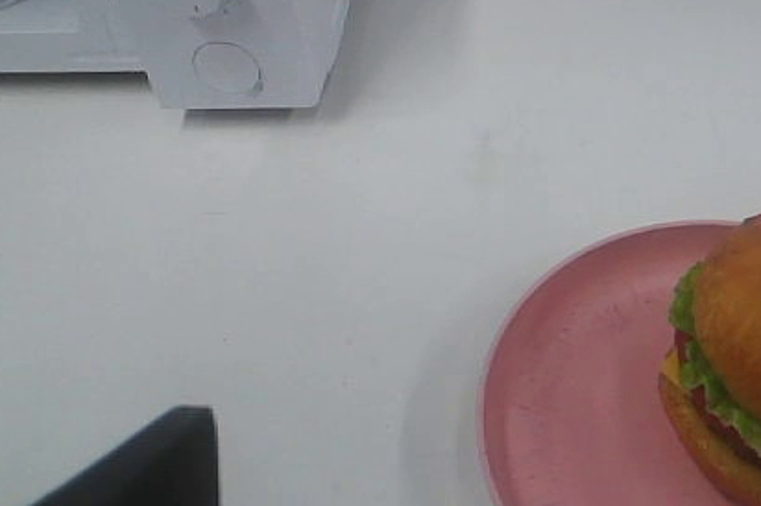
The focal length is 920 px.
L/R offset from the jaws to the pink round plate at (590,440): right by 4.0 cm
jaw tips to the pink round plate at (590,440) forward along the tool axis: 22.8 cm
